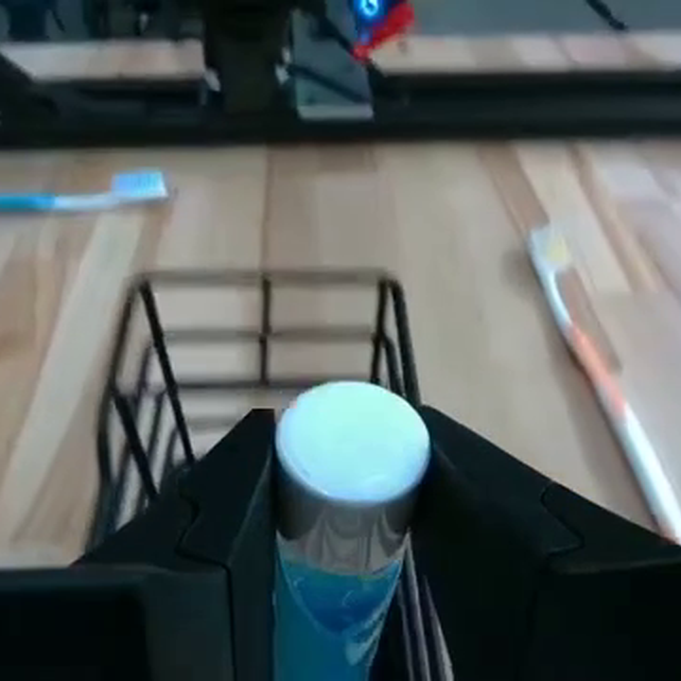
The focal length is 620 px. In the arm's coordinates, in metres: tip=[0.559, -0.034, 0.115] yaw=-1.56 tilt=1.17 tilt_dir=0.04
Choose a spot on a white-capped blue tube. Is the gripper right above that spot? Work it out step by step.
White-capped blue tube: pixel (345, 494)
Where the gripper would land: (352, 437)
Error right in the picture ≈ -0.002 m
Error up in the picture ≈ -0.014 m
Picture right, in the arm's axes = (cos(yaw), sin(yaw)) = (cos(-1.56), sin(-1.56)) = (0.011, -1.000)
Picture up, in the arm's axes = (-sin(yaw), cos(yaw)) = (1.000, 0.011)
Move = error right × picture right + error up × picture up = -0.002 × (0.011, -1.000) + (-0.014) × (1.000, 0.011) = (-0.014, 0.002) m
Target = tip + move = (0.559, -0.034) + (-0.014, 0.002) = (0.545, -0.032) m
Length of the move = √((-0.014)² + 0.002²) = 0.014 m
Lined up (within 0.02 m)? 0.014 < 0.02, so yes
